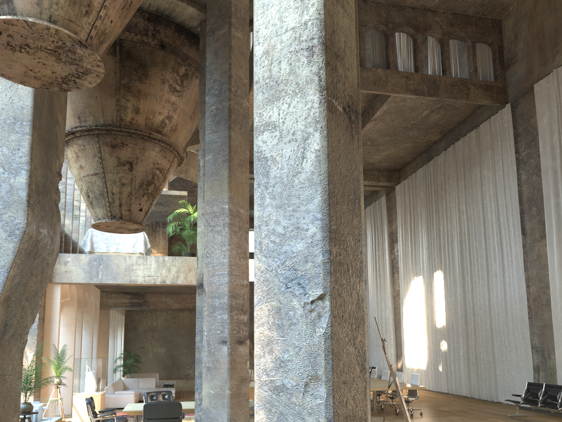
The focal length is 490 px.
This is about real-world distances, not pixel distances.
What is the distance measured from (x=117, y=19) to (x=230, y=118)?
1514mm

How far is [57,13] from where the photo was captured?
10.3ft

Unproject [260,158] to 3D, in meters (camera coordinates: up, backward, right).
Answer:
(0.20, -1.95, -0.08)

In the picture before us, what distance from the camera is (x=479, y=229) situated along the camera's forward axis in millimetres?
15632

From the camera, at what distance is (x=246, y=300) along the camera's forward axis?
460cm

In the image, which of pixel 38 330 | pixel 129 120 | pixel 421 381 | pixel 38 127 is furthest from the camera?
pixel 421 381

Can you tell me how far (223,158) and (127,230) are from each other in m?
3.87

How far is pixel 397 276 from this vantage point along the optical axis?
70.6ft

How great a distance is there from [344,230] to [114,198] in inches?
247

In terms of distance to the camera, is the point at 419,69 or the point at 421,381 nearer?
the point at 419,69

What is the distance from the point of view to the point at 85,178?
24.6 feet

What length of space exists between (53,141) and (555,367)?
12.5 meters

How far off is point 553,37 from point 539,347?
26.7ft

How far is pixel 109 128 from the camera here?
285 inches

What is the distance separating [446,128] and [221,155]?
14.9 m

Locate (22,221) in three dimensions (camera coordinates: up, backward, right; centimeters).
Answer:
(-10, -473, -248)

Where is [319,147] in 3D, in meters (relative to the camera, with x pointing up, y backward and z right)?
(0.22, -1.81, 0.14)

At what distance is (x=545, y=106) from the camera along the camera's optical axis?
1332 centimetres

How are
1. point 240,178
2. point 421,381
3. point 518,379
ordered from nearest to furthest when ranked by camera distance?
1. point 240,178
2. point 518,379
3. point 421,381

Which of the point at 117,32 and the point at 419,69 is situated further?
the point at 419,69

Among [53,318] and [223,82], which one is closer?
[223,82]

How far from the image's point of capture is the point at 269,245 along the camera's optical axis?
1834 mm

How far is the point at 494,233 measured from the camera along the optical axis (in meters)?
14.9
